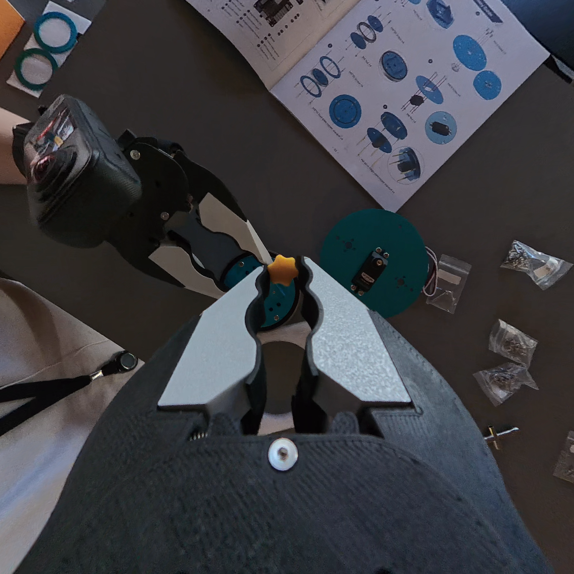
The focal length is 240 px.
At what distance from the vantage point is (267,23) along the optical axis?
0.894 feet

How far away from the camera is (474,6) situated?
0.296 metres

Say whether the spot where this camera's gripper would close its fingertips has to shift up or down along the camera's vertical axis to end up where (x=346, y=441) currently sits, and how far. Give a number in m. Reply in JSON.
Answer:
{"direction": "down", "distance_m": 0.047}

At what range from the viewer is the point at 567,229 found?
0.306 m

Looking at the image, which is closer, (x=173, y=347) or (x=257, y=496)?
(x=257, y=496)

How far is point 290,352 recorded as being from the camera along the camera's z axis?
0.292m

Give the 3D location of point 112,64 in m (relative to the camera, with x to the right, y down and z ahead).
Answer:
(-0.201, -0.256, 0.278)

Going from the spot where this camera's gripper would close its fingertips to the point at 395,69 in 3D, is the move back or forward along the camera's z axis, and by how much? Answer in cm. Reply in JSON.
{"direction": "forward", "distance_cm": 14.0}

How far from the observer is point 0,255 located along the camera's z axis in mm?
273

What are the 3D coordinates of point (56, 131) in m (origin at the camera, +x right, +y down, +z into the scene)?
(-0.102, -0.069, 0.107)

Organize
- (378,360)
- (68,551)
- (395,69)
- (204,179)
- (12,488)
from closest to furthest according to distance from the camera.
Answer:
(68,551), (378,360), (204,179), (12,488), (395,69)

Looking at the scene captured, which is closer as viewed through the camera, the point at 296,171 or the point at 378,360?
the point at 378,360

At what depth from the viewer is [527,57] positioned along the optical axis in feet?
0.985

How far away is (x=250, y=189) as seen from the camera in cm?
28.8

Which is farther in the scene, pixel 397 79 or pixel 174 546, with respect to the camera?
pixel 397 79

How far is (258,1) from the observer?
0.271 meters

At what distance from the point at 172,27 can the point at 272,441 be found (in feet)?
1.395

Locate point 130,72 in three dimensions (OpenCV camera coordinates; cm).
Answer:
(-18.1, -24.8, 27.9)

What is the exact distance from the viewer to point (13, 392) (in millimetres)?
245

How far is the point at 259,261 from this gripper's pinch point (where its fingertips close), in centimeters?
11.7

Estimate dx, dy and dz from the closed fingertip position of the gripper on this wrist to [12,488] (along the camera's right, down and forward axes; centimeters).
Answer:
(-25.2, 20.0, 7.0)

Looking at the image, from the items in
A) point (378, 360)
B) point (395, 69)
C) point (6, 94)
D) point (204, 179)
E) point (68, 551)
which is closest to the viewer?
point (68, 551)

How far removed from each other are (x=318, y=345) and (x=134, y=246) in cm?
17.8

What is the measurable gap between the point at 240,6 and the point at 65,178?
32.8cm

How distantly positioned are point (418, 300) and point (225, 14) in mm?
400

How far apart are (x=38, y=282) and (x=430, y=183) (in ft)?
1.568

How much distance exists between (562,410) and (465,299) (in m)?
0.191
